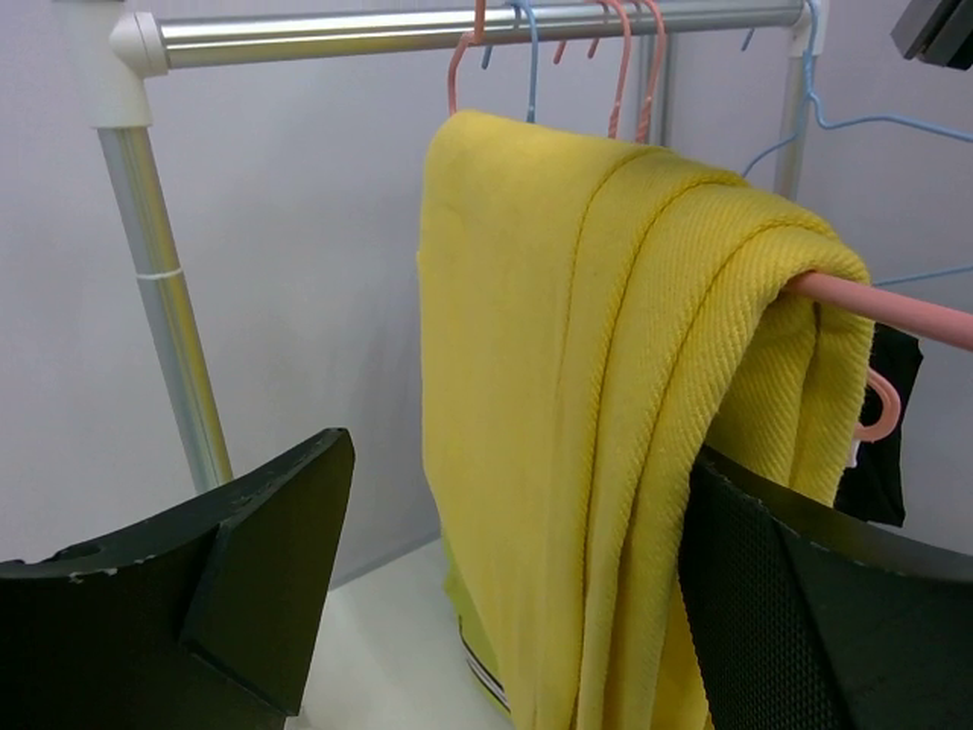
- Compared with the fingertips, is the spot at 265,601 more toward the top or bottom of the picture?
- Bottom
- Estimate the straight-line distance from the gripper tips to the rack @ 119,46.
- Around 242 millimeters
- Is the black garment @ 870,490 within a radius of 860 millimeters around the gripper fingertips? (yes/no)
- Yes
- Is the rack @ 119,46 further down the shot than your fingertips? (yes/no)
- No
